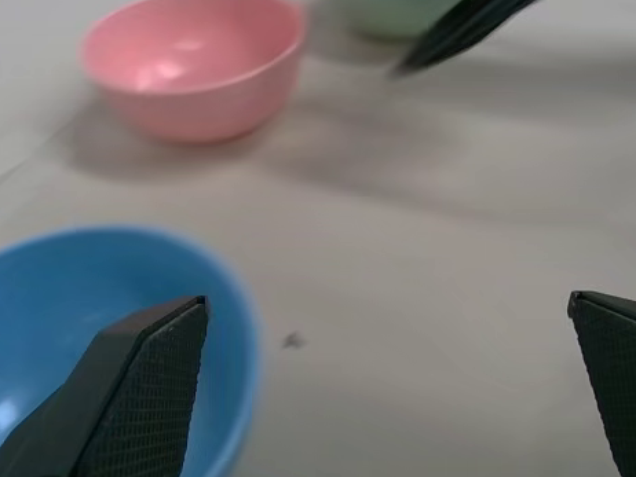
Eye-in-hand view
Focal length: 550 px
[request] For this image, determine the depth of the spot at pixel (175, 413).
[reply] 0.082 metres
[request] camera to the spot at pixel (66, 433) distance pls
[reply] 0.060 metres
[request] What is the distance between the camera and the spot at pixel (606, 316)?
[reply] 0.088 metres
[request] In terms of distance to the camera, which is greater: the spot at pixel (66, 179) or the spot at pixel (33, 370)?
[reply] The spot at pixel (66, 179)
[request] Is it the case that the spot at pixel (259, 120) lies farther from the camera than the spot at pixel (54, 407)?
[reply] Yes
